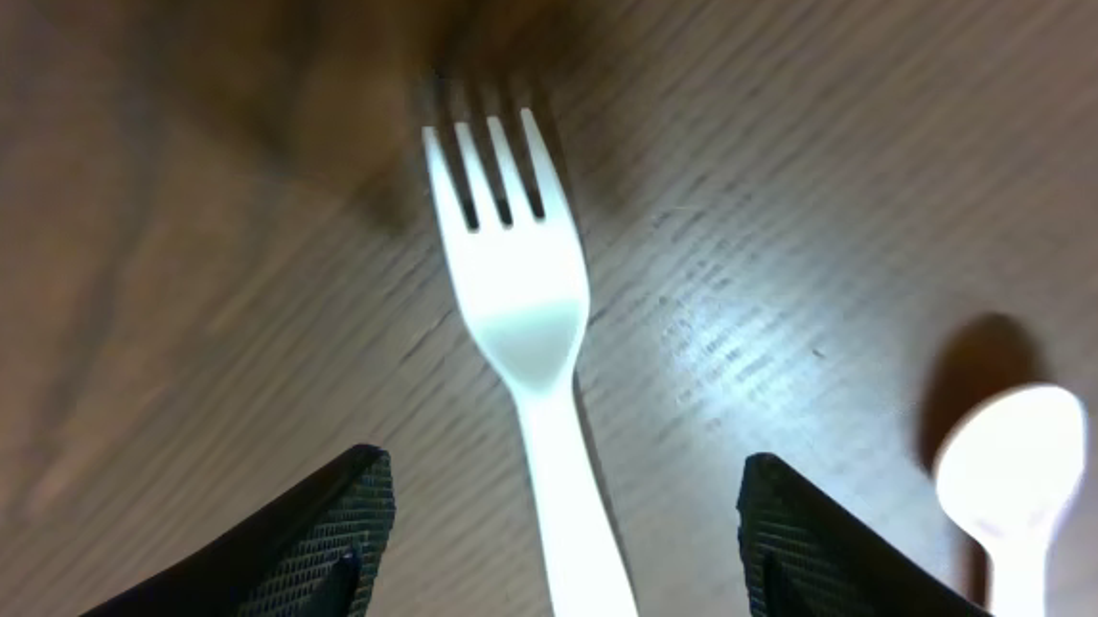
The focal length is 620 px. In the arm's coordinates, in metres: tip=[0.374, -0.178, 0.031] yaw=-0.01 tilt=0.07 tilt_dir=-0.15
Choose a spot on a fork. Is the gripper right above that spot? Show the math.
Fork: pixel (518, 273)
Going straight down, the gripper lands at: (549, 366)
Gap right in the picture ≈ -0.006 m
Gap up in the picture ≈ 0.021 m
Picture right, in the arm's axes = (cos(yaw), sin(yaw)) = (cos(-0.01), sin(-0.01)) = (1.000, -0.010)
Picture up, in the arm's axes = (-sin(yaw), cos(yaw)) = (0.010, 1.000)
Move = gap right · picture right + gap up · picture up = -0.006 · (1.000, -0.010) + 0.021 · (0.010, 1.000) = (-0.006, 0.021) m
Goal = tip + move = (0.374, -0.178) + (-0.006, 0.021) = (0.368, -0.157) m
Length of the move = √((-0.006)² + 0.021²) = 0.022 m
Lined up (within 0.02 m)? 0.022 ≥ 0.02, so no
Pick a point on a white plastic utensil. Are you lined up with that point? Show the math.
White plastic utensil: pixel (1012, 457)
Going straight down, the gripper lands at: (549, 366)
Gap right in the picture ≈ 0.107 m
Gap up in the picture ≈ -0.027 m
Picture right, in the arm's axes = (cos(yaw), sin(yaw)) = (cos(-0.01), sin(-0.01)) = (1.000, -0.010)
Picture up, in the arm's axes = (-sin(yaw), cos(yaw)) = (0.010, 1.000)
Move = gap right · picture right + gap up · picture up = 0.107 · (1.000, -0.010) + (-0.027) · (0.010, 1.000) = (0.107, -0.028) m
Goal = tip + move = (0.374, -0.178) + (0.107, -0.028) = (0.481, -0.206) m
Length of the move = √(0.107² + (-0.028)²) = 0.111 m
Lined up (within 0.02 m)? 0.111 ≥ 0.02, so no
